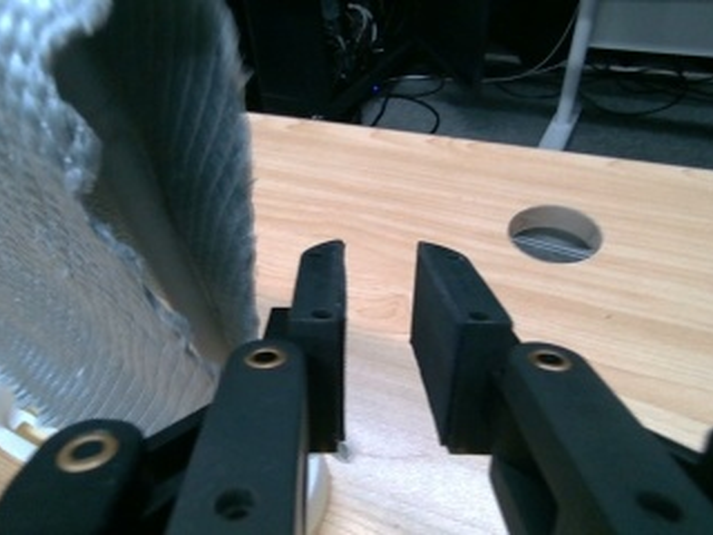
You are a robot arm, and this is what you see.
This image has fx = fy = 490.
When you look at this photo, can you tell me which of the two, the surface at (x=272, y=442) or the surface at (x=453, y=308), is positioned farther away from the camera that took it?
For the surface at (x=272, y=442) versus the surface at (x=453, y=308), the deeper object is the surface at (x=453, y=308).

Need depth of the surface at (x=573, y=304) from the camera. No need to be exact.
The camera is separated from the surface at (x=573, y=304) by 0.24 m.

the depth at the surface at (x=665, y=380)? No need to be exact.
The surface at (x=665, y=380) is at a depth of 0.21 m.

